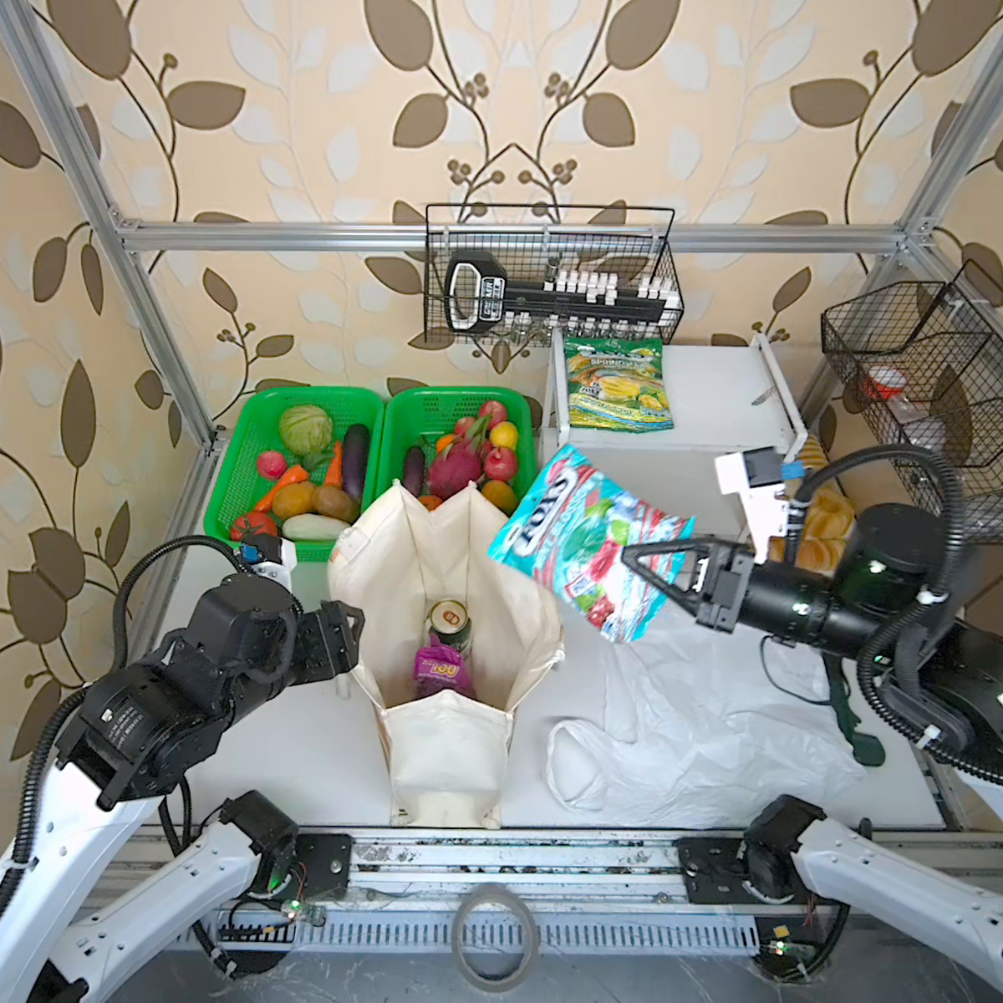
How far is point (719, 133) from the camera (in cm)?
83.5
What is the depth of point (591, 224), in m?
0.933
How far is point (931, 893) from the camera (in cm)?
52.9
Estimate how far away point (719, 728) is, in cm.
85.3
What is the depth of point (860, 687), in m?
0.421
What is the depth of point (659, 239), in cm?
91.3
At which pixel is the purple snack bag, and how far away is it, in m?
(436, 667), 0.783 m
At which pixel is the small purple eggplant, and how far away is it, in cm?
(414, 464), 113.4 cm
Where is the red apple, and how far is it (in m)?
(495, 457), 1.094 m
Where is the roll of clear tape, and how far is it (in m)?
(513, 898), 0.746 m
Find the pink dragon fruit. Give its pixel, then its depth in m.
(456, 466), 1.064 m
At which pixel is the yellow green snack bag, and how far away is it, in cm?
(621, 384), 77.9 cm
